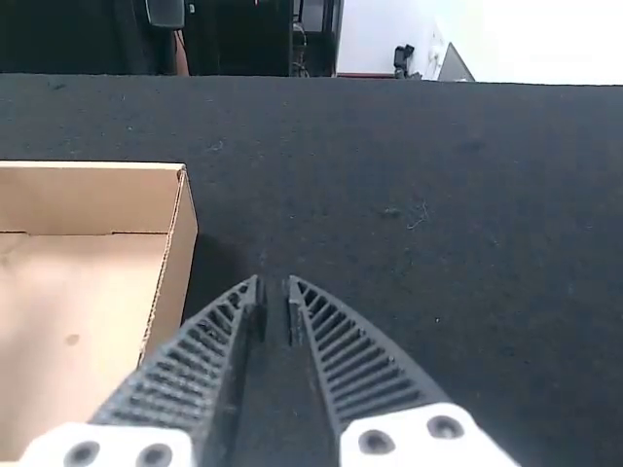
How much distance separates the camera from the spot at (335, 61)?
a: 170 cm
b: 91 cm
a
dist the spot at (289, 148) to the box located at (180, 225)?
a: 14 cm
b: 3 cm
c: 28 cm
d: 7 cm
a
Please tell me the depth of the box located at (180, 225) as seen from the camera.
a: 36 cm
b: 56 cm
c: 23 cm
d: 14 cm
c
Which of the spot at (613, 429) and the spot at (488, 41) is the camera farther from?
a: the spot at (488, 41)
b: the spot at (613, 429)
a
which of the spot at (569, 74) and the spot at (206, 141) does the camera see from farther away
a: the spot at (569, 74)
b: the spot at (206, 141)
a
For the log: distance between the spot at (386, 217) and the spot at (206, 141)?
a: 15 cm
b: 10 cm
c: 7 cm
a
